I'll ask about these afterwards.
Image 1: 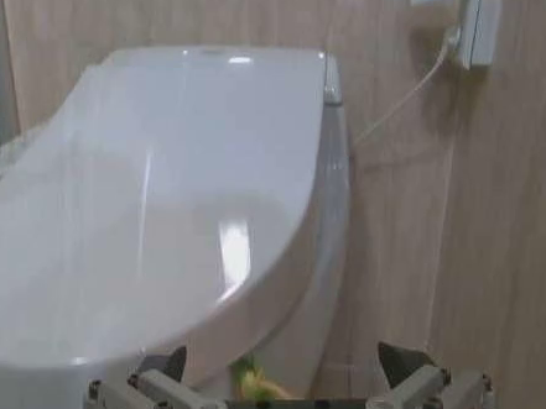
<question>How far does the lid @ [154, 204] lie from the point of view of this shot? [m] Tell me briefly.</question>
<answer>It's roughly 0.40 meters from the lens.</answer>
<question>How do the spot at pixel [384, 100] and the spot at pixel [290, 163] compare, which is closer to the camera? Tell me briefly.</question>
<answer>The spot at pixel [290, 163] is the nearer one.</answer>
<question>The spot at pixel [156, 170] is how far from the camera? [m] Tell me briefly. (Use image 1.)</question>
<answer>Estimated at 0.45 meters.</answer>
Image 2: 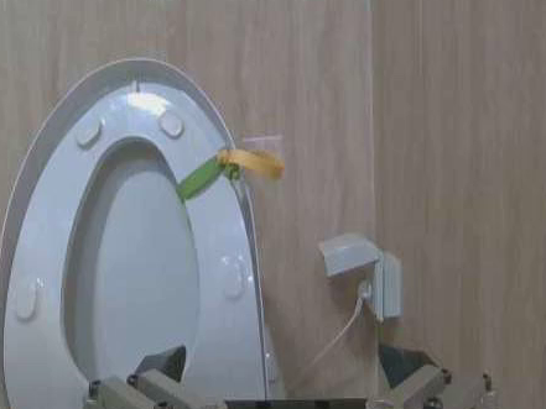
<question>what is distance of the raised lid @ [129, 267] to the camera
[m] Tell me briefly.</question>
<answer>Estimated at 0.63 meters.</answer>
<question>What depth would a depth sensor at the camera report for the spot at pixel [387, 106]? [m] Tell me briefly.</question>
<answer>0.85 meters.</answer>
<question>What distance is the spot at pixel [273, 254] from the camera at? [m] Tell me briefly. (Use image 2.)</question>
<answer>Approximately 0.94 meters.</answer>
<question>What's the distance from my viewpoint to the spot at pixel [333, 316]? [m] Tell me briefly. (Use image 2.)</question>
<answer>About 0.95 meters.</answer>
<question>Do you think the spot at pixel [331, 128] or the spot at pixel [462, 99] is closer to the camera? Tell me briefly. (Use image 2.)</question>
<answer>The nearer one is the spot at pixel [462, 99].</answer>
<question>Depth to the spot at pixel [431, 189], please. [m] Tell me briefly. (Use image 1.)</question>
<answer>0.90 meters.</answer>
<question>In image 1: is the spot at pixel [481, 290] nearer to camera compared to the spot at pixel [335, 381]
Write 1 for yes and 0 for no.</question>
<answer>1</answer>
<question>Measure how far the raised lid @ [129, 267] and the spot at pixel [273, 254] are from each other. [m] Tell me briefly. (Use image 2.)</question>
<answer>Estimated: 0.39 meters.</answer>
